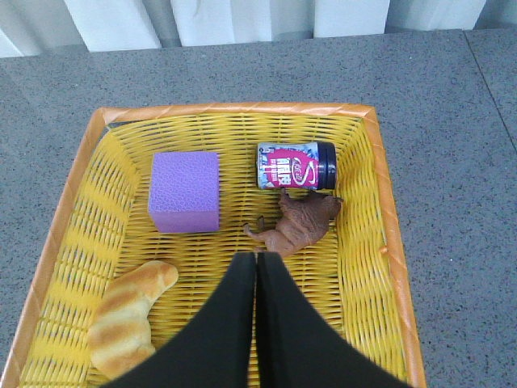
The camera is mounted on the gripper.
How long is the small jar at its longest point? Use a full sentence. The estimated length of the small jar is 0.076 metres.
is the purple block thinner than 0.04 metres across nope
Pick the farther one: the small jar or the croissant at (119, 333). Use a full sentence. In this photo, of the small jar and the croissant at (119, 333), the more distant one is the small jar.
